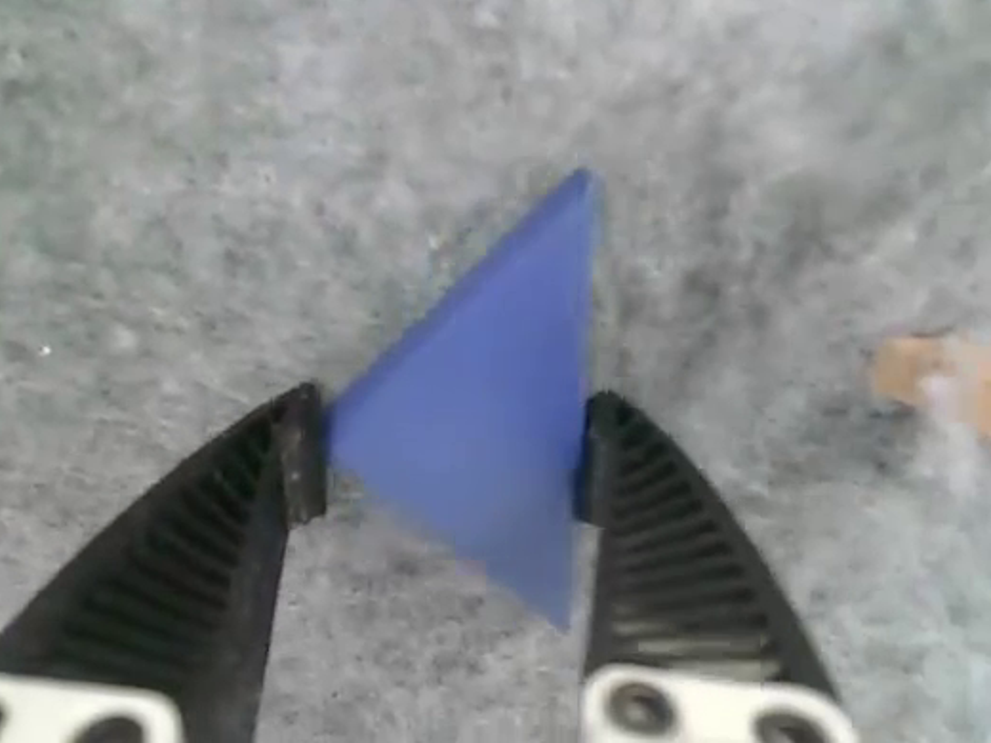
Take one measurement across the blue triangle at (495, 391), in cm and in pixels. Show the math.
Physical size ≈ 3.1 cm
Opposite edges: (356, 379), (584, 399)
Size in pixels = √((584 − 356)² + (399 − 379)²) = 229 px
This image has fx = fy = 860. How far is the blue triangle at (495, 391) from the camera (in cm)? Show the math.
Distance = focal length × physical size ÷ size in pixels = 860 × 3.1 ÷ 229 = 11.6 cm
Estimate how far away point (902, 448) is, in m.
0.124
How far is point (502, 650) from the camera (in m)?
0.143
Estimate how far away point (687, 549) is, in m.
0.095
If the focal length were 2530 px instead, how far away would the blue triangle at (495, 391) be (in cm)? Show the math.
Distance = focal length × physical size ÷ size in pixels = 2530 × 3.1 ÷ 229 = 34.2 cm
